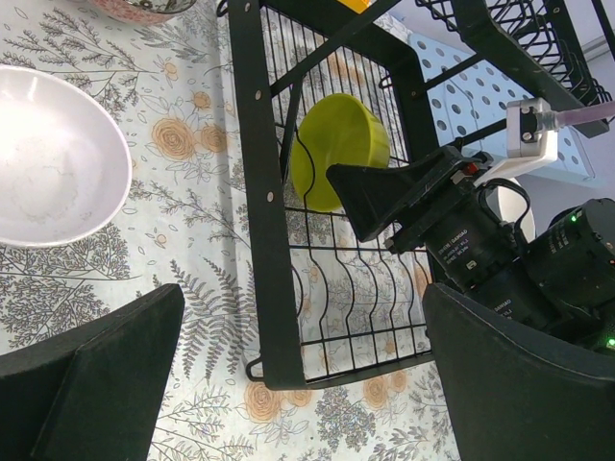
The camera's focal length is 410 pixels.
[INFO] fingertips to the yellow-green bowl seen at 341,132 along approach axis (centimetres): 26
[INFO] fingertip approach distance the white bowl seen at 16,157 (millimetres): 133
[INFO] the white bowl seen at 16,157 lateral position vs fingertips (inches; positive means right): -8
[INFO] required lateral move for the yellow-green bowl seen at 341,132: right
